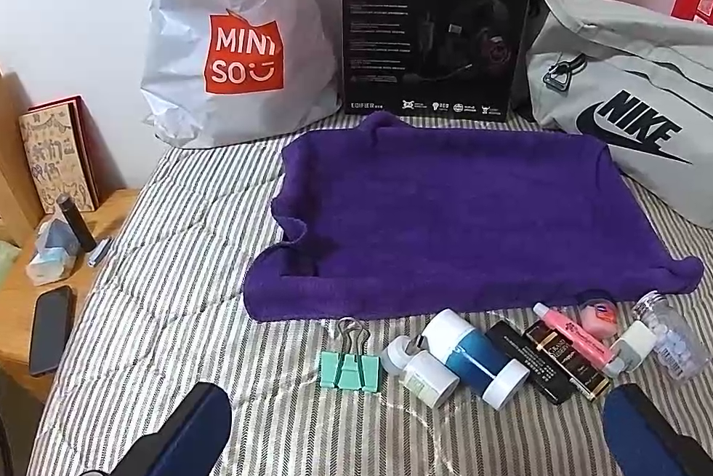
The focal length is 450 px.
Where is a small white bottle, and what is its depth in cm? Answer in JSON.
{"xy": [426, 376], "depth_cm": 28.7}
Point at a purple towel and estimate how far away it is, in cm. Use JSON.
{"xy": [397, 218], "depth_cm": 41.5}
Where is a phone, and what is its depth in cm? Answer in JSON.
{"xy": [54, 307], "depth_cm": 49.8}
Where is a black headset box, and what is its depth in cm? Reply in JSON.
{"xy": [434, 12], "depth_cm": 44.2}
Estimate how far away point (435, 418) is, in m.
0.293
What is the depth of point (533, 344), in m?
0.329
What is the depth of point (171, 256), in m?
0.377
